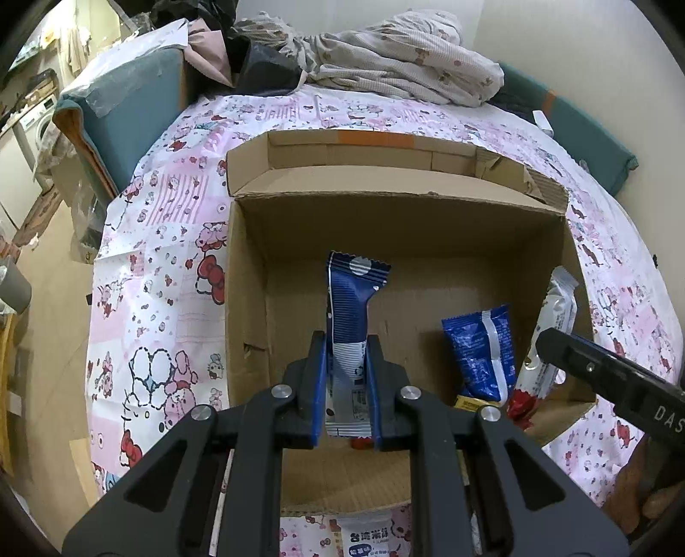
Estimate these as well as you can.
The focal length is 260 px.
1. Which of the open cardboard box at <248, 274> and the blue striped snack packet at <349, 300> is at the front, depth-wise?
blue striped snack packet
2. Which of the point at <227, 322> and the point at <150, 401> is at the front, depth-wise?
point at <227, 322>
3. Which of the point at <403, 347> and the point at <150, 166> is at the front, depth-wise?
point at <403, 347>
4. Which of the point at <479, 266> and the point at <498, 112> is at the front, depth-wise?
point at <479, 266>
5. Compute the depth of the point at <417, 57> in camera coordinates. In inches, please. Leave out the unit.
24.7
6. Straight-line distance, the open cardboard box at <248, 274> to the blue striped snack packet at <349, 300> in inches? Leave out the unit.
3.4
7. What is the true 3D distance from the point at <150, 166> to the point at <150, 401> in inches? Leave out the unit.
15.3
